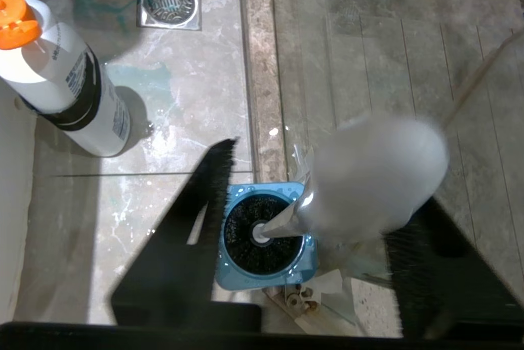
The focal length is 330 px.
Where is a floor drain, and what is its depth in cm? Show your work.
Location: (169, 2)
Edges: (137, 7), (200, 7)
Span in the image = 200 - 137 = 63 px
Real span ~ 10.1 cm
Distance from the camera = focal length * real span / span in the image = 330 * 10.1 / 63 = 52.9 cm
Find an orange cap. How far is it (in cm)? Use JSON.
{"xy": [0, 12], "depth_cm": 22.0}
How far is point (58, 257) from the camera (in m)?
0.431
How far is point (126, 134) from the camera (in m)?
0.460
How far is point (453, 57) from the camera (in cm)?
62.0
